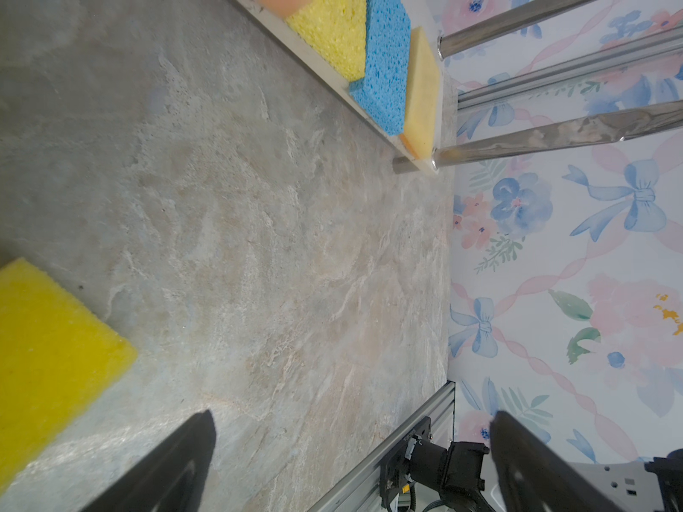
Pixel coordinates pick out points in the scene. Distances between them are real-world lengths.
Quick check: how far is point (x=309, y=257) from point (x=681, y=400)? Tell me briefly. Around 74.9 centimetres.
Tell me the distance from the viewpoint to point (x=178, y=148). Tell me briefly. Maybe 20.5 centimetres.
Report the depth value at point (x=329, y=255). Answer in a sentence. It's about 33.6 centimetres away.
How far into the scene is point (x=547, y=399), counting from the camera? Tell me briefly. Roughly 63.7 centimetres from the viewpoint.
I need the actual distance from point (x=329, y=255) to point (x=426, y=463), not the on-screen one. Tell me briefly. Estimated: 38.4 centimetres.
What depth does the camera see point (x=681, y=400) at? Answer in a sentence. Point (x=681, y=400) sits about 51.0 centimetres away.
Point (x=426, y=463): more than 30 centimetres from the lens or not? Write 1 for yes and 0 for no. 1
